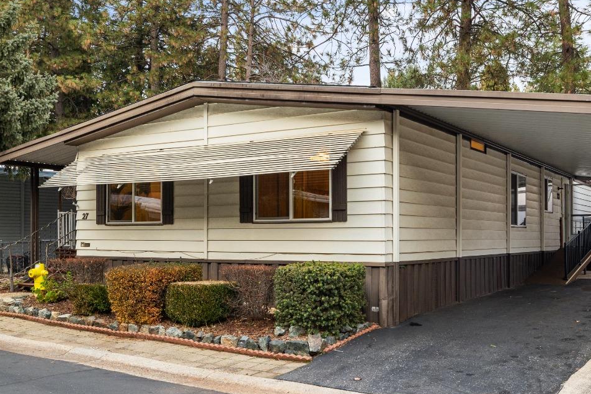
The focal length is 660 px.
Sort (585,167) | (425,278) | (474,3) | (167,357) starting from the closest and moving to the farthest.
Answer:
1. (167,357)
2. (425,278)
3. (585,167)
4. (474,3)

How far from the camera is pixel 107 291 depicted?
1076 cm

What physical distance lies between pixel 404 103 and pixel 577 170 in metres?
10.3

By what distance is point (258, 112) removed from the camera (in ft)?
33.8

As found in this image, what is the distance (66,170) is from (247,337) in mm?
5739

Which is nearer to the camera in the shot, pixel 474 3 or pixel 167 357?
pixel 167 357

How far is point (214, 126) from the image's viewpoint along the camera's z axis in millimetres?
10824

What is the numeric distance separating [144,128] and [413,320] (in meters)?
5.81

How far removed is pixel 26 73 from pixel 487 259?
11266 millimetres

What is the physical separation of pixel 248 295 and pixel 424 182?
3.16 m

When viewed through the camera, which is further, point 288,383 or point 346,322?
point 346,322

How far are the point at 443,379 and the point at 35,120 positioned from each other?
1219 cm

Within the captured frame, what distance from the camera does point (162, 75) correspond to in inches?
874

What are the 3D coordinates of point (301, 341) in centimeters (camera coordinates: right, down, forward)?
(8, 175, 817)

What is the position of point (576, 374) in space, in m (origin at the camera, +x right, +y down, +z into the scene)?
(2.92, 1.84, 6.80)

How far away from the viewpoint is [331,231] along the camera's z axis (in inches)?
377

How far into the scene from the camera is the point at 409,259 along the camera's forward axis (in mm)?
9649

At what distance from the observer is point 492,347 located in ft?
26.3

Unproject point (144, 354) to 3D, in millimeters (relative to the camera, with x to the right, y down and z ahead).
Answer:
(-1916, 1999, 8749)

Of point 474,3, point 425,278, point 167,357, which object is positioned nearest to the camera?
point 167,357

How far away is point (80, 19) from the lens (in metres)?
22.6

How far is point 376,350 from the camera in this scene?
26.4 ft
